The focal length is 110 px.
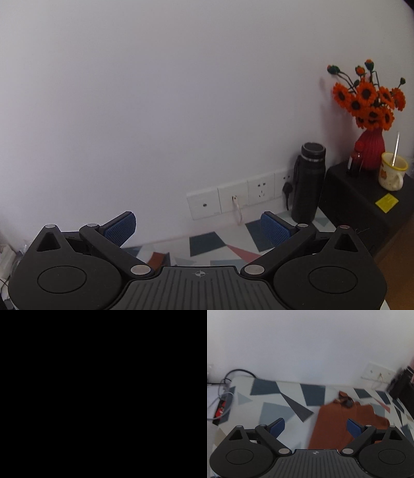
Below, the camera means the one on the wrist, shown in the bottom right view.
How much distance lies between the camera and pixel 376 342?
1.271 ft

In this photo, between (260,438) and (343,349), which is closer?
(260,438)

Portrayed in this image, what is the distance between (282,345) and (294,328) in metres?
0.072

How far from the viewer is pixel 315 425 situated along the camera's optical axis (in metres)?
0.299

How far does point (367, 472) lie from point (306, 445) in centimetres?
24.3

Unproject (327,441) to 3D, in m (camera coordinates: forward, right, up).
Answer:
(0.271, 0.045, -0.128)

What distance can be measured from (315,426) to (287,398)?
139 millimetres

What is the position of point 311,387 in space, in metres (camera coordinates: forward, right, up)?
(0.441, 0.003, 0.025)

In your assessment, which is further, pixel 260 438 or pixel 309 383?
pixel 309 383

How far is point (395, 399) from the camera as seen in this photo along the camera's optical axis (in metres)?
0.588

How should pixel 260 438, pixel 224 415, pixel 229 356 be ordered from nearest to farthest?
1. pixel 260 438
2. pixel 224 415
3. pixel 229 356

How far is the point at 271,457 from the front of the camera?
5.3cm

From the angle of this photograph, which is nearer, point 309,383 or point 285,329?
point 285,329

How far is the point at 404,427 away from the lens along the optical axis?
1.307 feet

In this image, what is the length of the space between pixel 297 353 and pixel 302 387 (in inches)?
5.27

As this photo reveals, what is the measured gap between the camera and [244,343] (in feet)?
0.934

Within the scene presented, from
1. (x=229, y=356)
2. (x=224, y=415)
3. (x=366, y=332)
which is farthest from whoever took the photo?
(x=366, y=332)

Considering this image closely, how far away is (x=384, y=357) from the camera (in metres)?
0.454

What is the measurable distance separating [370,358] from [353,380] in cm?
14.1

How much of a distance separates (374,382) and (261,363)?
0.591 m

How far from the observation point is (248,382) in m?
0.355

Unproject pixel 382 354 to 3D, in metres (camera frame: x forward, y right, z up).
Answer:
(0.437, 0.358, 0.199)

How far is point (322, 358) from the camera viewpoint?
40.0cm
